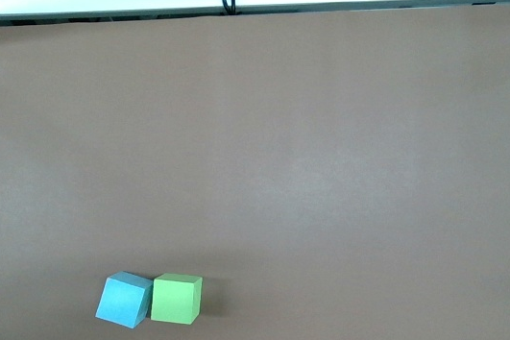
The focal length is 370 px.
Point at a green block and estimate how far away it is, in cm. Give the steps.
Position in the image: (176, 296)
Opposite edges: (174, 322), (178, 275)
Apparent size = √((178 − 174)² + (322 − 275)²) = 47 px
True size ≈ 6.8 cm
Depth = focal length × true size ÷ apparent size = 370 × 6.8 ÷ 47 = 53.5 cm
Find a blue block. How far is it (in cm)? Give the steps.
Position in the image: (127, 292)
Opposite edges: (103, 292), (148, 306)
Apparent size = √((148 − 103)² + (306 − 292)²) = 47 px
True size ≈ 6.8 cm
Depth = focal length × true size ÷ apparent size = 370 × 6.8 ÷ 47 = 53.5 cm
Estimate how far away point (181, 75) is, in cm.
58.9
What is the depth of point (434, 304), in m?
0.596
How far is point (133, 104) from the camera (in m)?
0.591
